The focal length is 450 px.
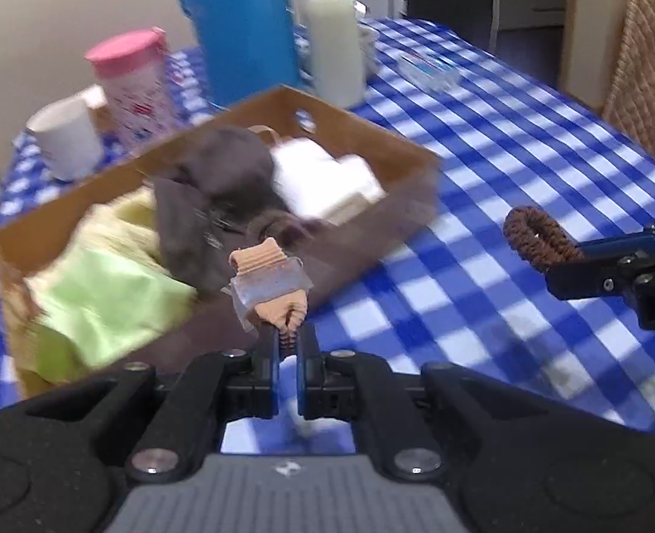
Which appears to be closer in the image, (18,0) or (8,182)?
(8,182)

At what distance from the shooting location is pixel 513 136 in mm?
468

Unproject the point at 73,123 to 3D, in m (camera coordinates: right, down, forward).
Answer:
(-0.293, -0.161, 0.438)

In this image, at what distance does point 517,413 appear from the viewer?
79 millimetres

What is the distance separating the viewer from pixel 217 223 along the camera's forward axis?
12.83 inches

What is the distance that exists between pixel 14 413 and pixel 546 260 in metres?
0.221

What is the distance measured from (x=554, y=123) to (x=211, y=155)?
0.412 metres

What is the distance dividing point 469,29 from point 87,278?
1.078 m

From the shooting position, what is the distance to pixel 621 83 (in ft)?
2.798

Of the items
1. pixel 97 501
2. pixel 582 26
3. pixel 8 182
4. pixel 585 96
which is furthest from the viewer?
pixel 585 96

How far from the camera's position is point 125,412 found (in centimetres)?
7.6

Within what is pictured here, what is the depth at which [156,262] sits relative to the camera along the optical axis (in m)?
0.305

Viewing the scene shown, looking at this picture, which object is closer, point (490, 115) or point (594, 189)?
point (594, 189)

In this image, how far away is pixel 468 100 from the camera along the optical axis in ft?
1.751

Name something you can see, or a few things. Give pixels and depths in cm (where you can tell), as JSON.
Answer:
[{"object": "small clear packet", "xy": [428, 71]}, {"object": "dark grey cloth", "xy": [216, 185], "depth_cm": 31.6}, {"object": "scrunchie", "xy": [536, 233], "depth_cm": 21.9}, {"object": "white mug", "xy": [65, 137], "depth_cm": 44.0}, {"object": "paper band", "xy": [269, 287]}, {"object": "pink-lidded cup", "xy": [132, 82], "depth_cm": 44.5}]

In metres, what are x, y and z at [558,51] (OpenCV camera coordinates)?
(1.681, -1.453, 2.593)

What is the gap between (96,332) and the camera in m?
0.268

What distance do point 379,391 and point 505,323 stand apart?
245mm
